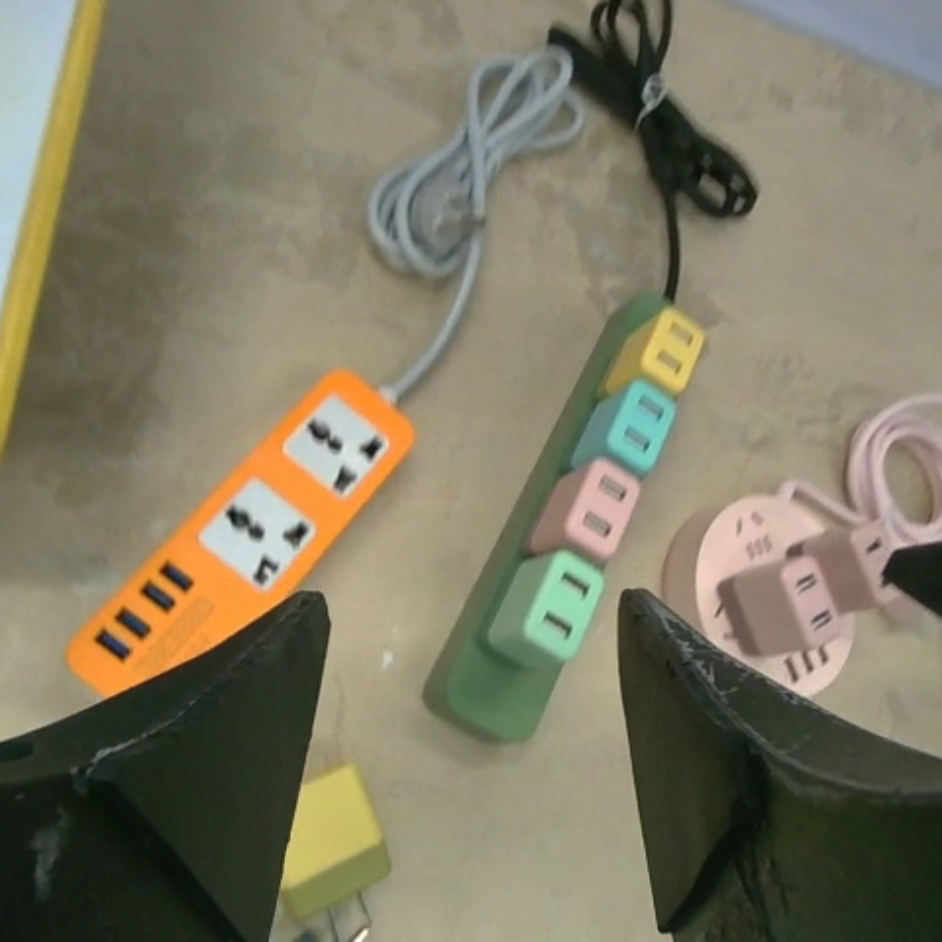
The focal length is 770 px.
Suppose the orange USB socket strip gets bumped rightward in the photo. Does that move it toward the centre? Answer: yes
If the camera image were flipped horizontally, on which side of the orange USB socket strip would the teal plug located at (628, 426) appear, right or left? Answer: left
